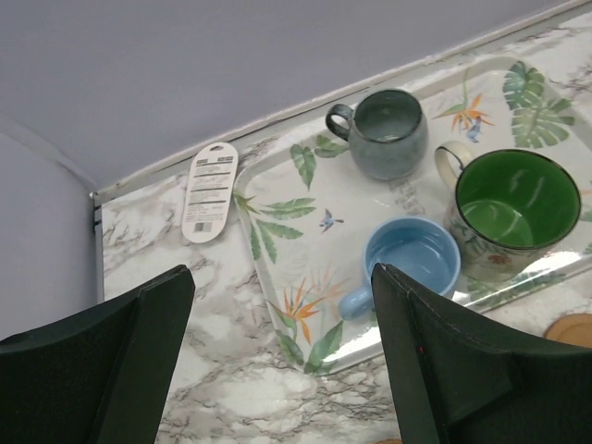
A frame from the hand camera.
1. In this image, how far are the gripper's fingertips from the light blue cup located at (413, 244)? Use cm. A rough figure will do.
31 cm
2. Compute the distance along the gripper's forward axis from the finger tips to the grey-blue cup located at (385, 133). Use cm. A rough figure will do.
28 cm
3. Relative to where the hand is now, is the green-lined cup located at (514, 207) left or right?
right
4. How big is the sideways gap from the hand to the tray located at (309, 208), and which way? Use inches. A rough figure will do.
right by 1 in
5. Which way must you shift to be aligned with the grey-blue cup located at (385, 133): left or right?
right
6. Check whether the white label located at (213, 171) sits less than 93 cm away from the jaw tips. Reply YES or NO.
YES
